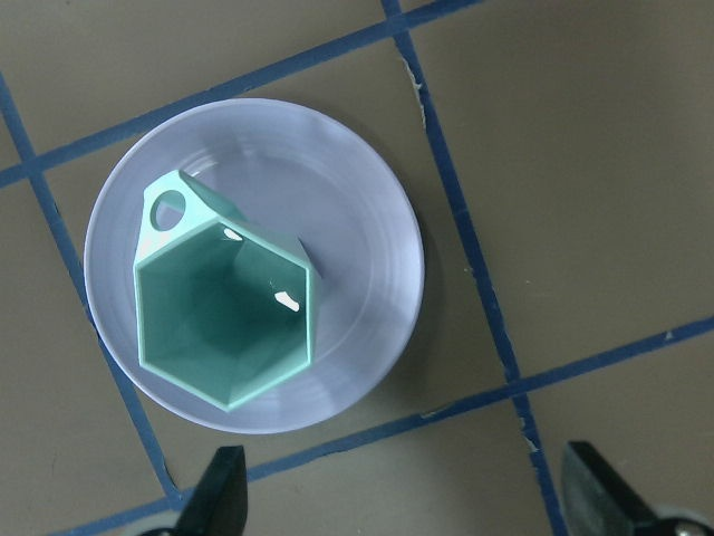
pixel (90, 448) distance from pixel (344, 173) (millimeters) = 251
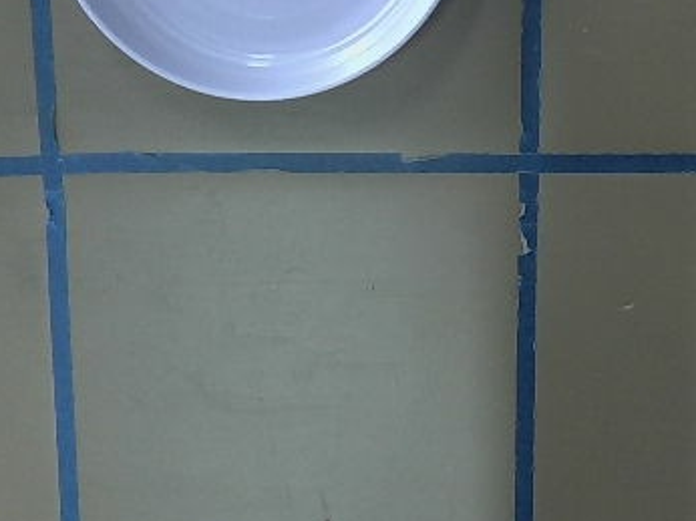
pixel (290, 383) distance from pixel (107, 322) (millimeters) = 100
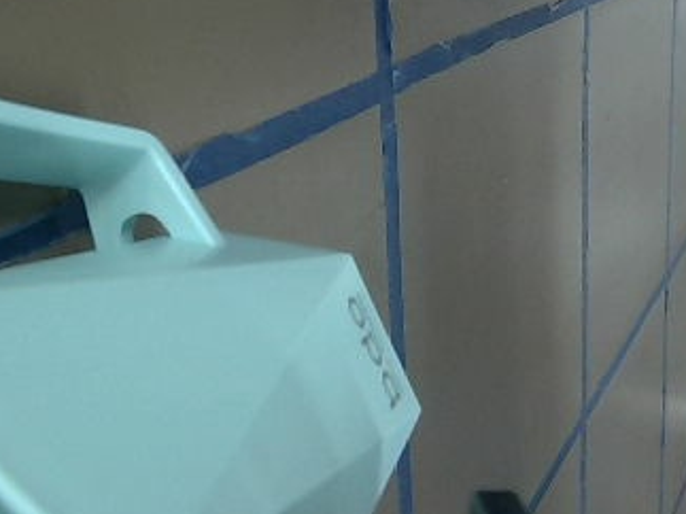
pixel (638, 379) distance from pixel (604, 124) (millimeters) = 232
